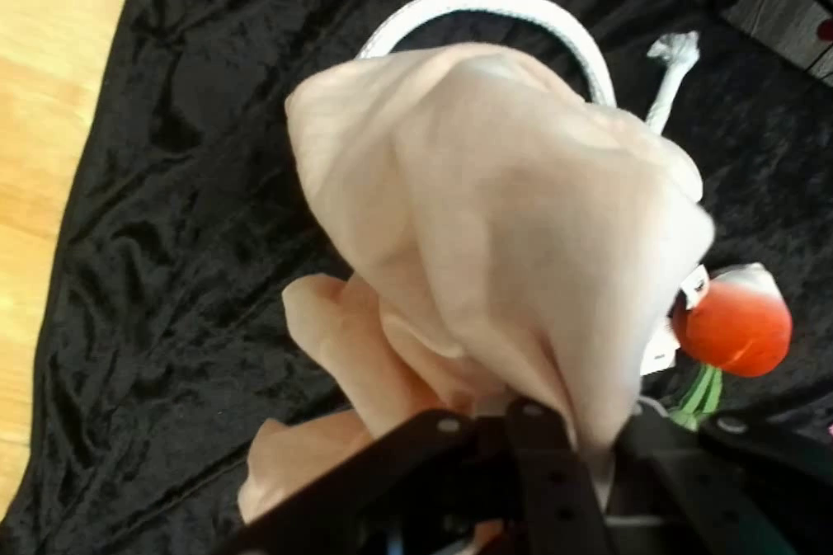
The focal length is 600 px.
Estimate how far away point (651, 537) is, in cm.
9.4
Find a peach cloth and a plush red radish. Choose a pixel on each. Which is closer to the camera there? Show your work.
Peach cloth: at (503, 196), depth ≈ 14.3 cm
Plush red radish: at (734, 331), depth ≈ 41.9 cm
Comparison: 14.3 < 41.9
Closer: peach cloth
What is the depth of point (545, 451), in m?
0.106
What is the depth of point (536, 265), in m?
0.138
